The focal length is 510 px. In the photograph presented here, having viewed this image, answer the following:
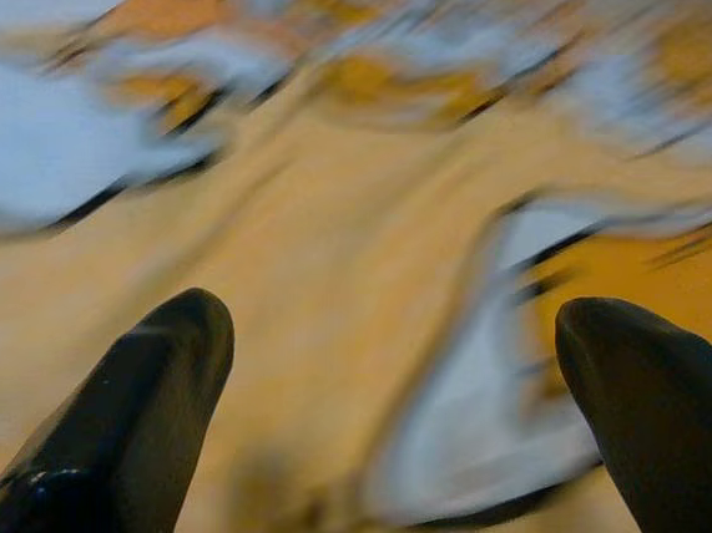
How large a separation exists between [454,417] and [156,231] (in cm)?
12.8

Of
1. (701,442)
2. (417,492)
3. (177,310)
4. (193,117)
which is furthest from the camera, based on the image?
(193,117)

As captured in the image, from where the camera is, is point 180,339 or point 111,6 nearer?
point 180,339

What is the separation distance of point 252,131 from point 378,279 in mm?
108

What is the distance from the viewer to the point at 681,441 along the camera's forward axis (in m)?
0.070

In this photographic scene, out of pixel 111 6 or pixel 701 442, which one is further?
pixel 111 6

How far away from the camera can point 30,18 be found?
13.10 inches

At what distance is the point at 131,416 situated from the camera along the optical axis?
0.204 ft

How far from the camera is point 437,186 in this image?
0.757 feet

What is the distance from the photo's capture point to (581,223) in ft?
0.690

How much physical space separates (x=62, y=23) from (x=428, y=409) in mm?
347

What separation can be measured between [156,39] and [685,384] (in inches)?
13.18

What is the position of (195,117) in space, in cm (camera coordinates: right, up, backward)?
(-8.0, 7.4, -25.3)

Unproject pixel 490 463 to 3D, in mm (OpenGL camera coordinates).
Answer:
(36, -54, -137)

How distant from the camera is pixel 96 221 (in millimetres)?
198

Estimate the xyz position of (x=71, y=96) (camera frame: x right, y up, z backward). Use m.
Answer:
(-0.147, 0.088, -0.262)

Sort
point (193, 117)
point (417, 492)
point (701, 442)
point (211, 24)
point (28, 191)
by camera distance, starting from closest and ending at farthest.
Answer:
point (701, 442), point (417, 492), point (28, 191), point (193, 117), point (211, 24)

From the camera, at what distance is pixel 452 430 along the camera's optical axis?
0.144 m

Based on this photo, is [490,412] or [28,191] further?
[28,191]

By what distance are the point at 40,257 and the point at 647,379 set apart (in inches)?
7.58

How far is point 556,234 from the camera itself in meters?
0.205

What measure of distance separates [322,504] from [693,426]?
0.314 ft

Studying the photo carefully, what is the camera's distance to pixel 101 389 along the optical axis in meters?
0.065
